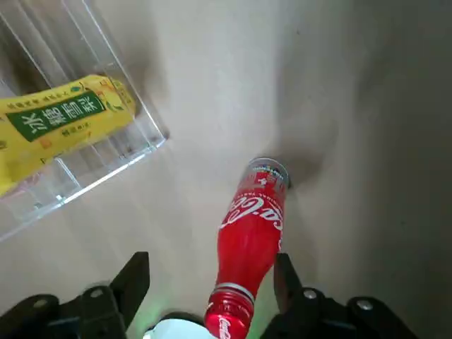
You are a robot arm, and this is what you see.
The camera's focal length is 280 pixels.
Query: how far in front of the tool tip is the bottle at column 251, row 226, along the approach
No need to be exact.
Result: 0.05 m.
